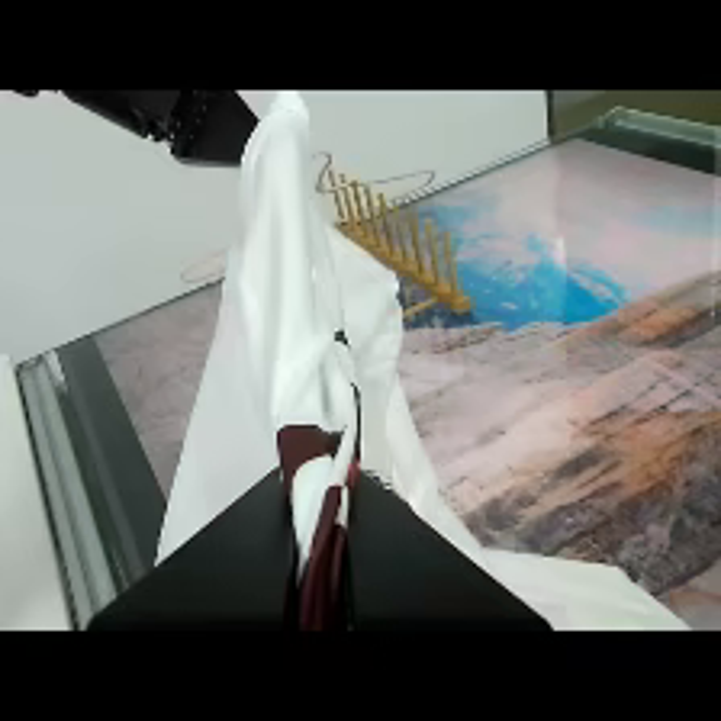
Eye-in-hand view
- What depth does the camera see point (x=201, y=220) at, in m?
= 1.068
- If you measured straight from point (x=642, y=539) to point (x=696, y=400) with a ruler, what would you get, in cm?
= 17.9
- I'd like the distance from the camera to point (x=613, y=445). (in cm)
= 64.1
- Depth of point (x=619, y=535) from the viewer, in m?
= 0.560
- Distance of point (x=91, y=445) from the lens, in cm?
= 81.2
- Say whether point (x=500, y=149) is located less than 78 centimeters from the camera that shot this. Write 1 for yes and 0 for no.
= 0
